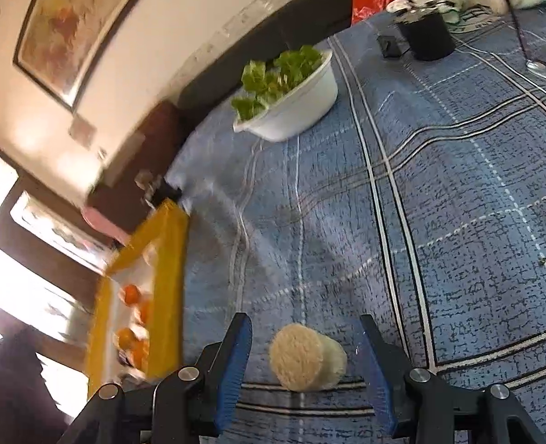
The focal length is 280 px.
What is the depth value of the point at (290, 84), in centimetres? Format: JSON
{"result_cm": 30.9}

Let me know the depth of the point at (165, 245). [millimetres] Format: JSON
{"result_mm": 341}

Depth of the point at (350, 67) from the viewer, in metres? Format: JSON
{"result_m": 0.340}

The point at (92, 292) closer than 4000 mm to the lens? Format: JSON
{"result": true}

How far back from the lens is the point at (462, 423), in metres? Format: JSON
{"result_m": 0.050}

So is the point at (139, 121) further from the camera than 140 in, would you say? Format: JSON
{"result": false}

